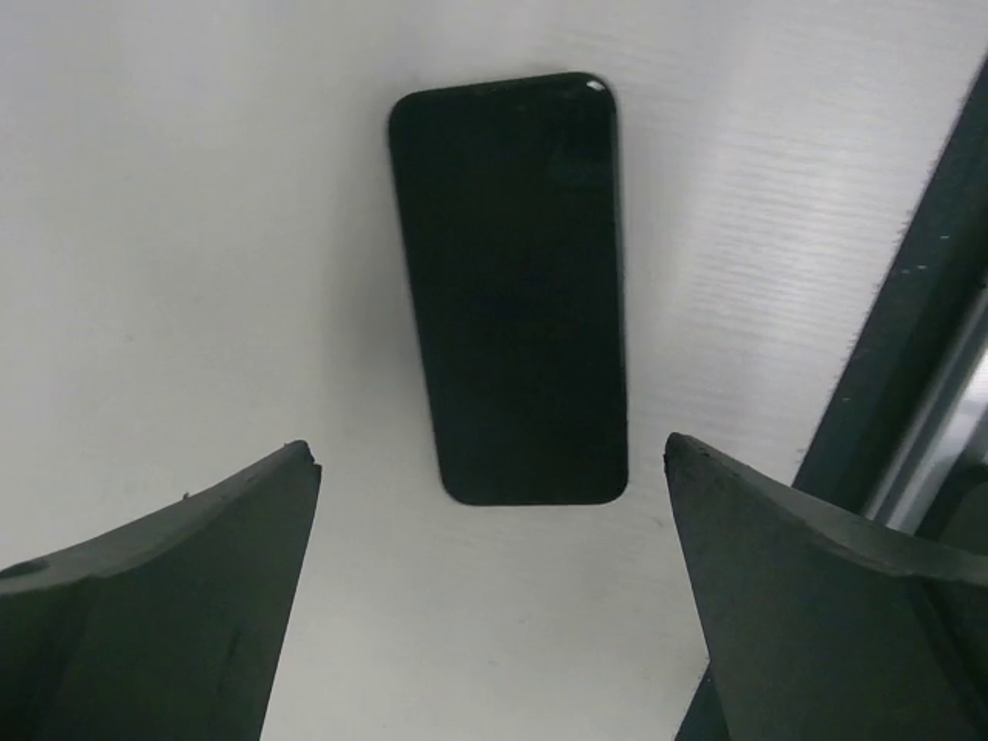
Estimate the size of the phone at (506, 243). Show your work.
True size ≈ 14.5 cm
Endpoints: (501, 83), (515, 504)
Size in the image = √((515 − 501)² + (504 − 83)²) = 421 px
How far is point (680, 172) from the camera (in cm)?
18.4
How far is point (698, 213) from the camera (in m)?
0.188
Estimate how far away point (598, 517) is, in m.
0.232
